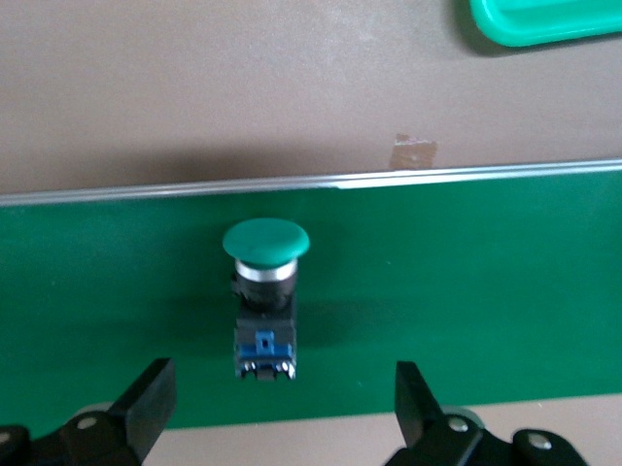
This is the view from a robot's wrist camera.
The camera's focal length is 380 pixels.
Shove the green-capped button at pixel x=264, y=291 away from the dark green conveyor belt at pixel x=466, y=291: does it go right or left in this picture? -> left
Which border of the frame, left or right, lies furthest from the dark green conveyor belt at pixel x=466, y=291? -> left
